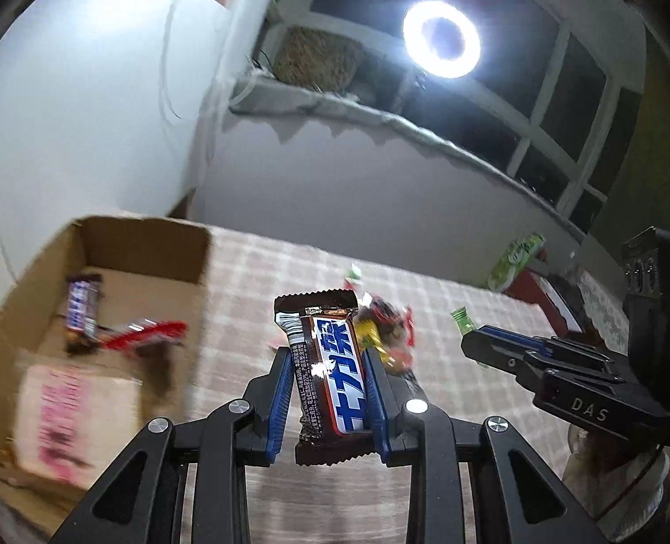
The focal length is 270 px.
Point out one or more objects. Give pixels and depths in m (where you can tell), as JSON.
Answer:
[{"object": "ring light", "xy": [442, 39]}, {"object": "red packet", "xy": [147, 334], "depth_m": 0.130}, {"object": "open cardboard box", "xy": [93, 327], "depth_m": 0.163}, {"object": "brown chocolate bar", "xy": [329, 372], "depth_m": 0.102}]

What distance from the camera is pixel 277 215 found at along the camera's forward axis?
78.1cm

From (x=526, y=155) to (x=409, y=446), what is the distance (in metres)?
2.006

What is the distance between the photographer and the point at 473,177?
2.424ft

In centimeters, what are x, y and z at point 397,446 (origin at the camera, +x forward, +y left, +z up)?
(6.4, -1.8, -4.8)

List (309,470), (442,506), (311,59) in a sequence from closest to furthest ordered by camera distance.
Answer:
(442,506), (309,470), (311,59)

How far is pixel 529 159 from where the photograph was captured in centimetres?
139.7

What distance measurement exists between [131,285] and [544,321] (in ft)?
2.241

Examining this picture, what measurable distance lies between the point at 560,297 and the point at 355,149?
93.0cm

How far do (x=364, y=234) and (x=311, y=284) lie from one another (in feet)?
1.830

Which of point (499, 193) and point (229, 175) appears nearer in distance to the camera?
point (229, 175)

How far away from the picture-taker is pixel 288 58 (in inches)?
38.65

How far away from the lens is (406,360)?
25.8cm

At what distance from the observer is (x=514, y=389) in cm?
27.5

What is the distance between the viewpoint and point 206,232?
8.94 inches

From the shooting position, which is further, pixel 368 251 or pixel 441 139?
pixel 368 251

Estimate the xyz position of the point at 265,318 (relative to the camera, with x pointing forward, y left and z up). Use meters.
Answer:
(0.253, 0.067, -0.044)

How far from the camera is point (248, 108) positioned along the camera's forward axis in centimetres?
58.4
